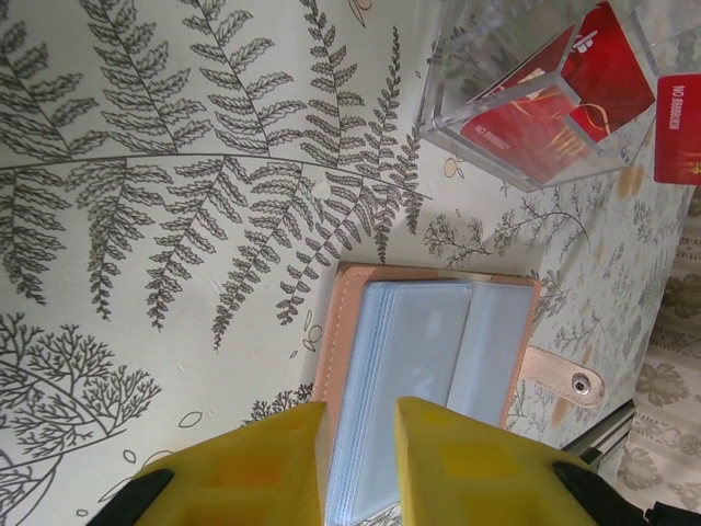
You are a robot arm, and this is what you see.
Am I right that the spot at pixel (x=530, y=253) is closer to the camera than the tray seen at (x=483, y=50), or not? No.
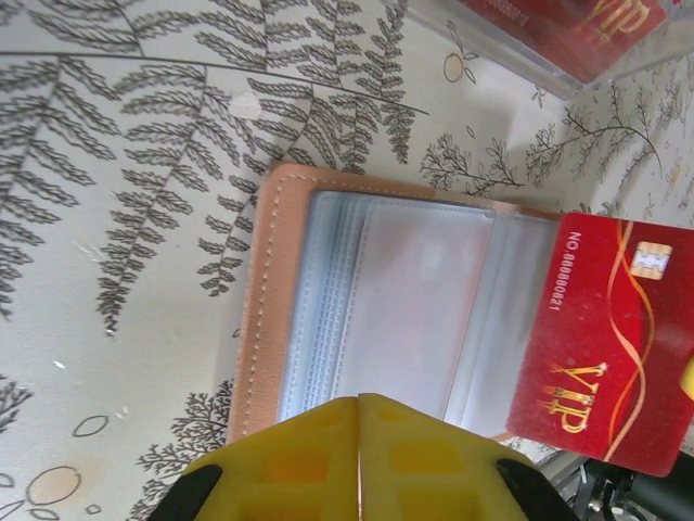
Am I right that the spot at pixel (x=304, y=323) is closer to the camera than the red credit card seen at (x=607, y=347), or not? Yes.
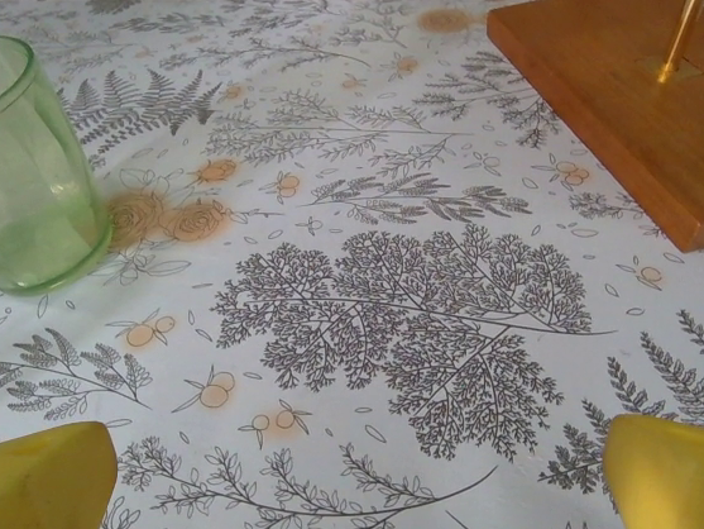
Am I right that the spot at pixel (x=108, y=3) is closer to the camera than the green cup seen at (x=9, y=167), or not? No.
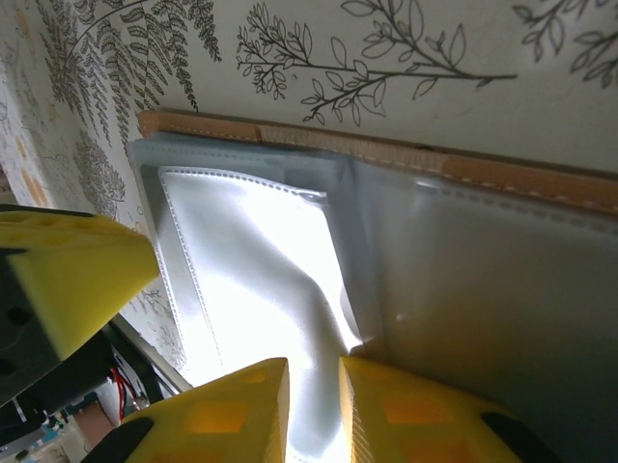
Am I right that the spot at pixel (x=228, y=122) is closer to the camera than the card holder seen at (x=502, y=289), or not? No.
